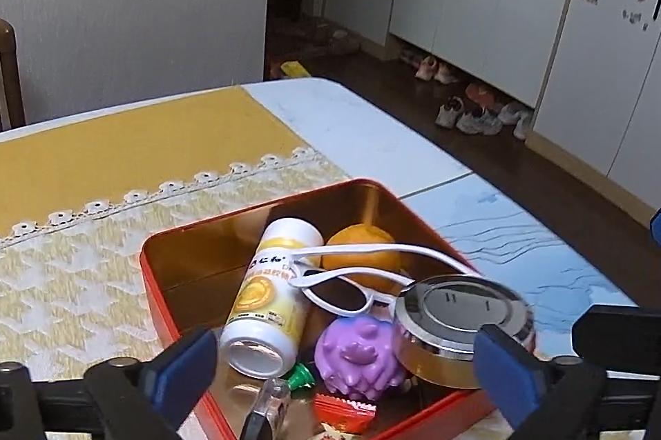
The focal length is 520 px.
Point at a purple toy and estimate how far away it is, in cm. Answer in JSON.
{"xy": [357, 365], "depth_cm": 26.9}
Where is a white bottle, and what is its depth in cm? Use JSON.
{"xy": [265, 324], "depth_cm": 27.8}
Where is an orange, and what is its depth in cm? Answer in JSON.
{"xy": [360, 234], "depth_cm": 33.9}
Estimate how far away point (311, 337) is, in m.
0.302
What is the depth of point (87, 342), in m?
0.307
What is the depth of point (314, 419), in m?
0.287
